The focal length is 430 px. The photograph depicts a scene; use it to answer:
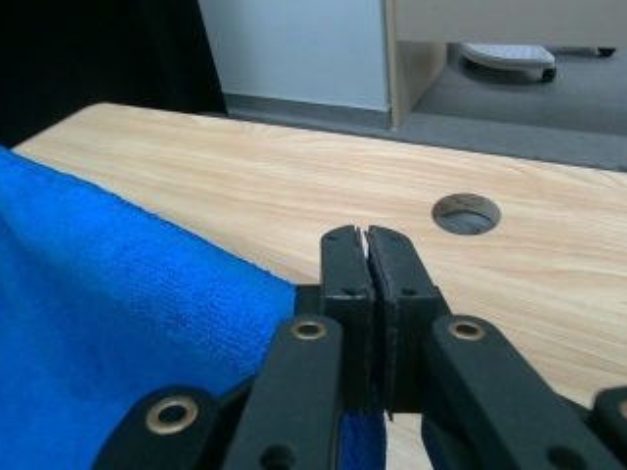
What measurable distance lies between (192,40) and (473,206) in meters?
1.50

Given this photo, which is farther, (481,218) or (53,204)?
(481,218)

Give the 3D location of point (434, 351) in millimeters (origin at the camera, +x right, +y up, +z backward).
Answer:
(19, -19, -68)

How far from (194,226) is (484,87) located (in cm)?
166.4

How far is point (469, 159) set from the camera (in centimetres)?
36.8

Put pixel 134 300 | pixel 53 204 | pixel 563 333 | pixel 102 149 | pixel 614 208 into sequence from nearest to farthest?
pixel 134 300 → pixel 53 204 → pixel 563 333 → pixel 614 208 → pixel 102 149

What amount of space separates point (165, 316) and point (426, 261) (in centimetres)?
18.9

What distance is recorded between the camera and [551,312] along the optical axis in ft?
0.80

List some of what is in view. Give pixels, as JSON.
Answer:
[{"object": "cloth", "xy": [106, 294]}]

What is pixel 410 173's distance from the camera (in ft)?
1.21

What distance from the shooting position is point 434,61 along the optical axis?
174.5cm

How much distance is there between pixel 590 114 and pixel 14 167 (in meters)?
1.69

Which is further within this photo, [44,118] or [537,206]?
[44,118]

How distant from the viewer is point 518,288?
25.9 centimetres

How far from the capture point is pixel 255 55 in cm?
169.4

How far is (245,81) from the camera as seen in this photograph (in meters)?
1.80

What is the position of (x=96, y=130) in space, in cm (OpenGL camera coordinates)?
(-27.5, 13.3, -54.6)

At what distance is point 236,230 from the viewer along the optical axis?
347 millimetres
